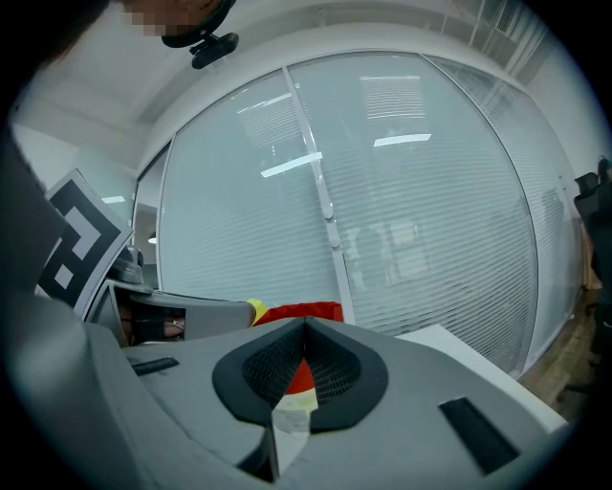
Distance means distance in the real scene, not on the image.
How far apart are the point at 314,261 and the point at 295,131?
0.555 metres

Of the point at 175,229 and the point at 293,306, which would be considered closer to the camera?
the point at 293,306

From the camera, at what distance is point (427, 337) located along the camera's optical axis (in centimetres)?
28.4

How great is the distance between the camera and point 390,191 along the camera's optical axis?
428 mm

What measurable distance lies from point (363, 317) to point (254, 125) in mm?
967

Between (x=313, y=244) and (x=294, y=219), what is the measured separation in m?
0.112

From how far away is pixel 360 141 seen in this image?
0.461 meters

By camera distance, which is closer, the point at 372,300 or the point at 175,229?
the point at 372,300

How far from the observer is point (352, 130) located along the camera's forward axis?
471 mm

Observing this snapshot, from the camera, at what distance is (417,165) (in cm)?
40.8

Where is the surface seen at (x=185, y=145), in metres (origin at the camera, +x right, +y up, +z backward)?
(-0.871, 0.721, -0.739)

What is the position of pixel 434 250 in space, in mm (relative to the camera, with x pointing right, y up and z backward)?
(422, -16, -384)

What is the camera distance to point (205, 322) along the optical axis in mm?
84

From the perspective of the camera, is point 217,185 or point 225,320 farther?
point 217,185

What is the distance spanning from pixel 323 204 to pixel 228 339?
455 millimetres

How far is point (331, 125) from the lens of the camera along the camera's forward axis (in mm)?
491

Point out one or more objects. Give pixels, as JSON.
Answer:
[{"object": "container", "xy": [304, 313]}, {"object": "yellow block", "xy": [258, 307]}]

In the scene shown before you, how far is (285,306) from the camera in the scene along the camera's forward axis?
0.988 feet
